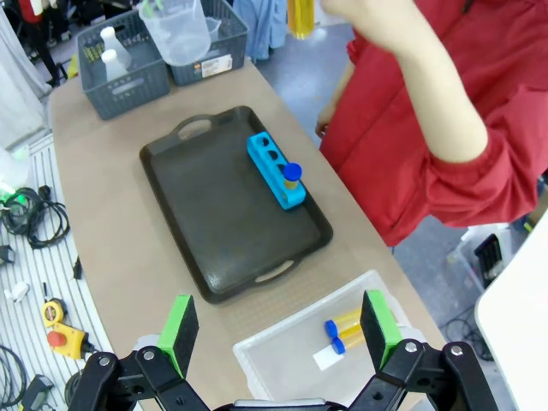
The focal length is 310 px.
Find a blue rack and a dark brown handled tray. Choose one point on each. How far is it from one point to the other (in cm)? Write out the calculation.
Blue rack: at (263, 150), depth: about 63.5 cm
Dark brown handled tray: at (235, 235), depth: about 62.0 cm
Offset in the image plane: about 18.4 cm
Depth offset = 63.5 - 62.0 = 1.5 cm
Straight-line distance = sqrt(offset in the image plane^2 + depth offset^2) = sqrt(18.4^2 + 1.5^2) = 18.5 cm
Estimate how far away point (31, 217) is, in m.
0.695
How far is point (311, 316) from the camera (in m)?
0.577
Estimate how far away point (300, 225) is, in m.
0.640
